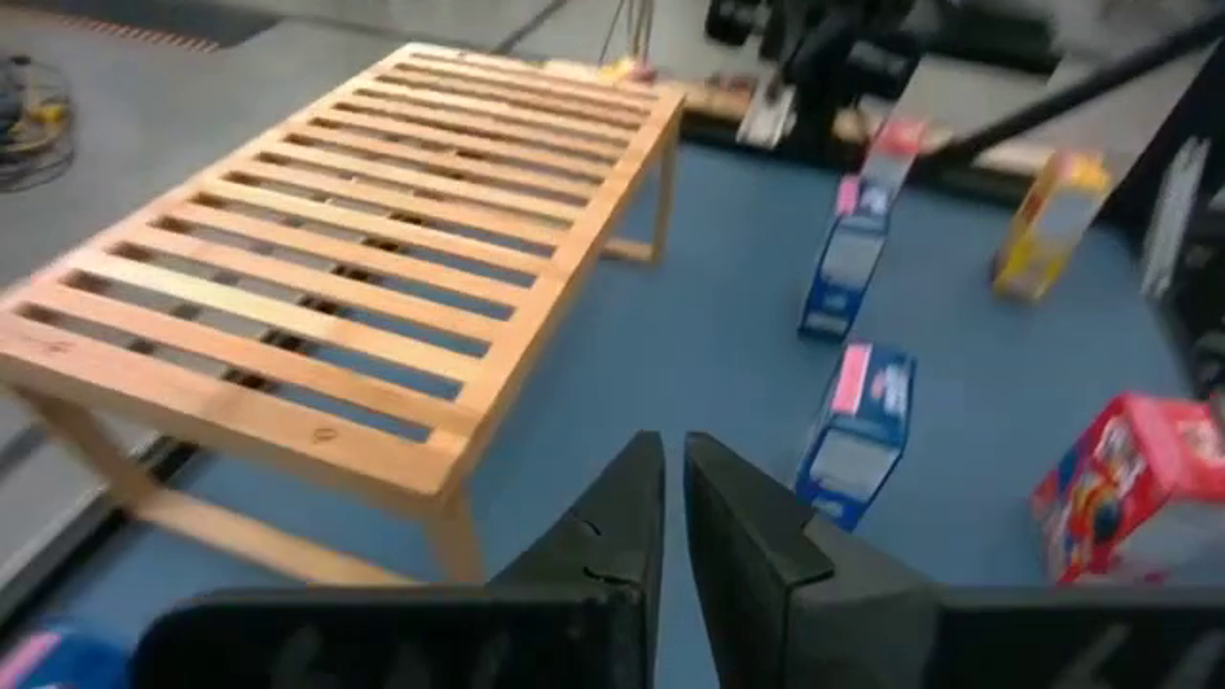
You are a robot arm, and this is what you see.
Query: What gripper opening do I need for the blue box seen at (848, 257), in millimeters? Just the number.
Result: 42
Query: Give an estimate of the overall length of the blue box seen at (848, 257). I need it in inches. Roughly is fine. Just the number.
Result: 5
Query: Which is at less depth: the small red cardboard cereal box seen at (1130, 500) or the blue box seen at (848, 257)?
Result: small red cardboard cereal box
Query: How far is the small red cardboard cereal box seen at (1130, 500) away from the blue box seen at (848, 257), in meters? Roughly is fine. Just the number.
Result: 0.24
